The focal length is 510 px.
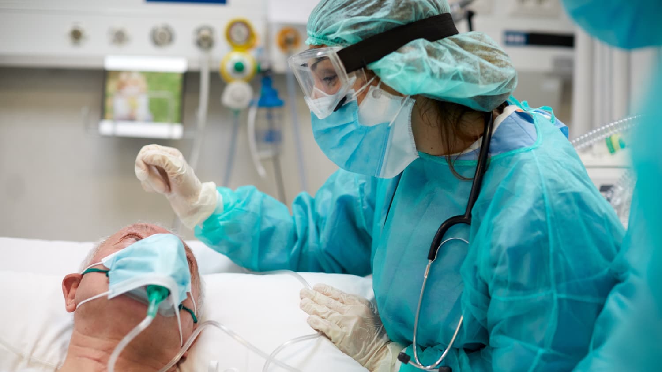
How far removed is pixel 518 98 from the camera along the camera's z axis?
263cm

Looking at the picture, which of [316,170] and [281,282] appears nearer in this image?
[281,282]

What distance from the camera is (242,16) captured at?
2.41 m

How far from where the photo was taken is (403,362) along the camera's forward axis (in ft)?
3.57

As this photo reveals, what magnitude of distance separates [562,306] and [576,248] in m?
0.11

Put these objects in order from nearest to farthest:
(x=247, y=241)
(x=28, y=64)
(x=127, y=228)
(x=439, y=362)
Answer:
(x=439, y=362), (x=127, y=228), (x=247, y=241), (x=28, y=64)

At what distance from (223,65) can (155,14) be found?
425mm

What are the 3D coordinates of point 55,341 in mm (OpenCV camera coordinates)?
(-669, 378, 1234)

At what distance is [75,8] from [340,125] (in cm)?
181

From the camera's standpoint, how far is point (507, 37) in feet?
8.44

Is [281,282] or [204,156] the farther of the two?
[204,156]

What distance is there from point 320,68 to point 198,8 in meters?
1.55

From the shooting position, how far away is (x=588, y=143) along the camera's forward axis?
1756 mm

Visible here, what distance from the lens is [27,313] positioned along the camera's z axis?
128 cm

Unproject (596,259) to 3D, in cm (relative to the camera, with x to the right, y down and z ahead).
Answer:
(48, 13, 91)

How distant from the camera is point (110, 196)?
8.29 ft

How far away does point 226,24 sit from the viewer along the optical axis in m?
2.39

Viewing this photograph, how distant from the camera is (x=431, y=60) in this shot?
97cm

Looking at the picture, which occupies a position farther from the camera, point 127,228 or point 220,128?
point 220,128

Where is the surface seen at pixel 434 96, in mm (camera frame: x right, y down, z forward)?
(213, -183, 1038)

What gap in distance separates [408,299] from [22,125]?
7.24ft

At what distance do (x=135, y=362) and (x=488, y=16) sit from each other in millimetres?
2266

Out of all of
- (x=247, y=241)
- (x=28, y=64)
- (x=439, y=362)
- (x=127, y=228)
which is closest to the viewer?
(x=439, y=362)
